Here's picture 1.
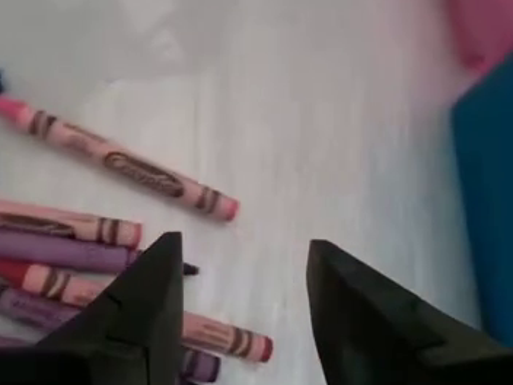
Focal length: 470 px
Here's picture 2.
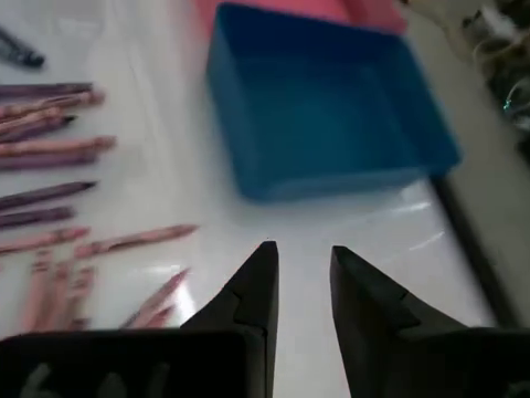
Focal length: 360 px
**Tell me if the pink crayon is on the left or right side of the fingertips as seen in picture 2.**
Left

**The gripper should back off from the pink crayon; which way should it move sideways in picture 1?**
Right

